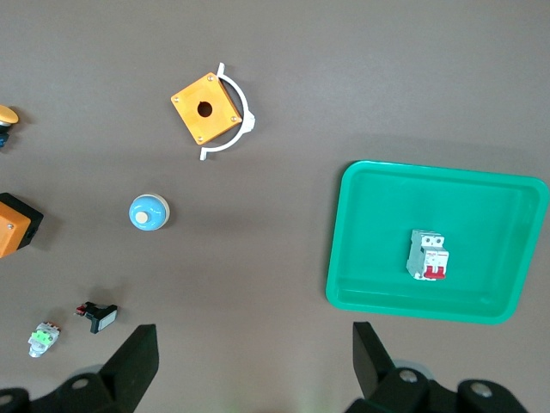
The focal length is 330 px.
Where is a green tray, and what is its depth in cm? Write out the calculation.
Pixel: (487, 215)
Edge pixels: (334, 232), (532, 253)
Apparent size = √((532 - 334)² + (253 - 232)²) = 199 px
Physical size ≈ 32.7 cm
Distance from the camera = focal length × physical size / apparent size = 330 × 32.7 / 199 = 54.2 cm
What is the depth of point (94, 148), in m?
0.56
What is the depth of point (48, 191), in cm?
58.0
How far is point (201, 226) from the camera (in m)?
0.59
